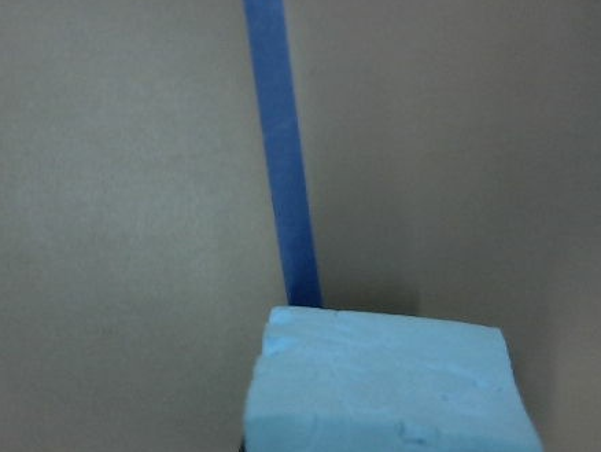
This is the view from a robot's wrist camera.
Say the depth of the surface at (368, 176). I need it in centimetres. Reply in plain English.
Along the camera's viewing axis, the surface at (368, 176) is 17.6 cm out.
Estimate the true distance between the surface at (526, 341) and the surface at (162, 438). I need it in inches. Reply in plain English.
The distance of the surface at (526, 341) from the surface at (162, 438) is about 4.6 in.
